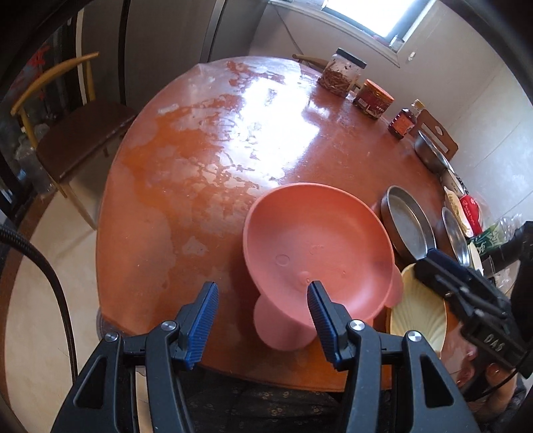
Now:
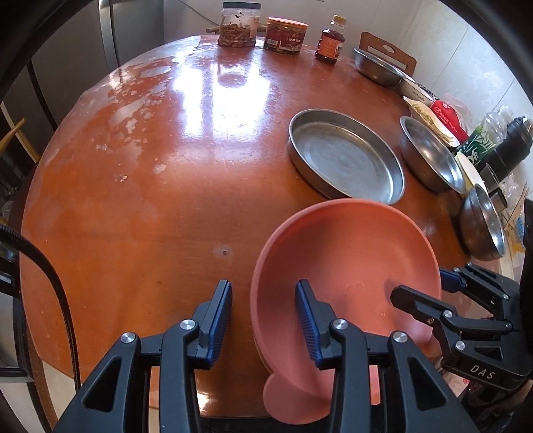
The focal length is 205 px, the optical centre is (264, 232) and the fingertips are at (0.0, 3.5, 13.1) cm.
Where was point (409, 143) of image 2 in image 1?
[444, 229]
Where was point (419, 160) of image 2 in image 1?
[446, 242]
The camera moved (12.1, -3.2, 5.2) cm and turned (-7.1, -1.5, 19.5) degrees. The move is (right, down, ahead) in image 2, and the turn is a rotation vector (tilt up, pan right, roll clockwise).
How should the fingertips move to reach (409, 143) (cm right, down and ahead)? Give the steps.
Same point in image 1: (444, 229)
Lens distortion: too large to triangulate
Depth by eye ≈ 19.7 cm
Right of the camera ≈ 18.8 cm
Down from the camera ≈ -11.6 cm
Offset = (right, down, depth) - fingertips = (18.8, -11.6, 19.7) - (0.0, 3.5, 13.1) = (18.8, -15.1, 6.6) cm
Between the fingers? no
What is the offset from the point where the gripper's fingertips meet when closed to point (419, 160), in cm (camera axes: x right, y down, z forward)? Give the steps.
Same point in image 1: (446, 242)
Lens distortion: too large to triangulate
Depth by eye ≈ 19.5 cm
Right of the camera ≈ 19.9 cm
Down from the camera ≈ -9.3 cm
Offset = (right, down, depth) - fingertips = (19.9, -9.3, 19.5) - (0.0, 3.5, 13.1) = (19.9, -12.8, 6.4) cm
Between the fingers? no
